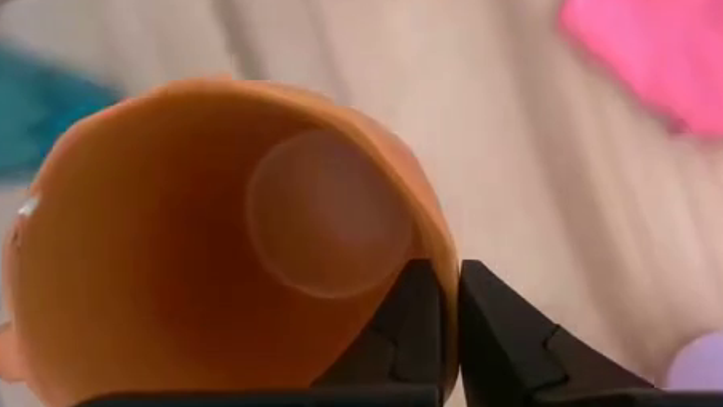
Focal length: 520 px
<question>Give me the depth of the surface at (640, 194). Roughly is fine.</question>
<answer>Around 14 inches</answer>
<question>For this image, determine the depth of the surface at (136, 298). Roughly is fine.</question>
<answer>Around 5 inches</answer>
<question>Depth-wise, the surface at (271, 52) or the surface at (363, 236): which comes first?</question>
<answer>The surface at (363, 236)</answer>
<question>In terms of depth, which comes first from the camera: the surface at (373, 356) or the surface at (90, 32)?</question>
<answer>The surface at (373, 356)</answer>
